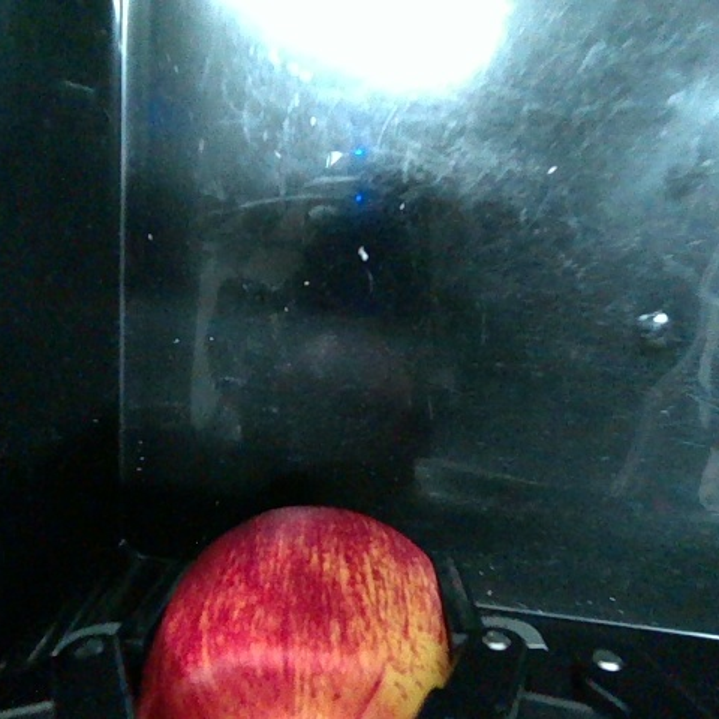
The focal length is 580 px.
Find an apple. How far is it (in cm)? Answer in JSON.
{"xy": [304, 614], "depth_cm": 11.1}
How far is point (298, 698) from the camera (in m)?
0.099
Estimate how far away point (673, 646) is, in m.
0.200
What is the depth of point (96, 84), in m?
0.140
